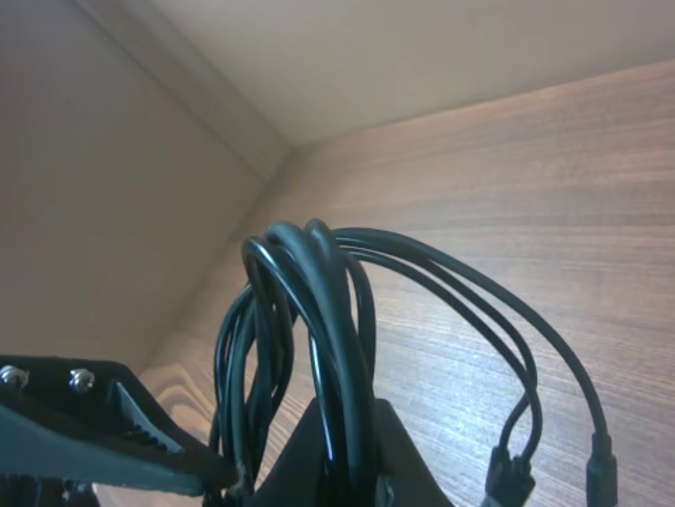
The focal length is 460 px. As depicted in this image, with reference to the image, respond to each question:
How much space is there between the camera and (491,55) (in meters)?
0.621

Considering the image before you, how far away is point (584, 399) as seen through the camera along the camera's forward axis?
34.9 centimetres

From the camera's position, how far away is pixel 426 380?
460 millimetres

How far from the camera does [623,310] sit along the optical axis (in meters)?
0.369

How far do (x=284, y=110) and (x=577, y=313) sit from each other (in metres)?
0.763

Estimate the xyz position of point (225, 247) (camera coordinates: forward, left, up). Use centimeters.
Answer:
(100.7, 24.3, 1.4)

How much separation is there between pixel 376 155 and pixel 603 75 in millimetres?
375

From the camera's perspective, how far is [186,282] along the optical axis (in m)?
0.970

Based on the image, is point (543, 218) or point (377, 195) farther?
point (377, 195)

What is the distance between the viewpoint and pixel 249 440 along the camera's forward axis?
141mm

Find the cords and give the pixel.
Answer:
(329, 324)

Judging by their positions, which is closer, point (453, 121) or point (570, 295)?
point (570, 295)

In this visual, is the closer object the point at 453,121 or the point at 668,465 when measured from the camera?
the point at 668,465

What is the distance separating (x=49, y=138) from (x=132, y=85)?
0.596 feet

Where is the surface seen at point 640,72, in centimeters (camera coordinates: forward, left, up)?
(50.9, -35.1, 20.9)

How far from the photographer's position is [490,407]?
0.398 m

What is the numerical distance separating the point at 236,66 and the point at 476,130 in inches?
20.88

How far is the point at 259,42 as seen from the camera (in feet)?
2.751
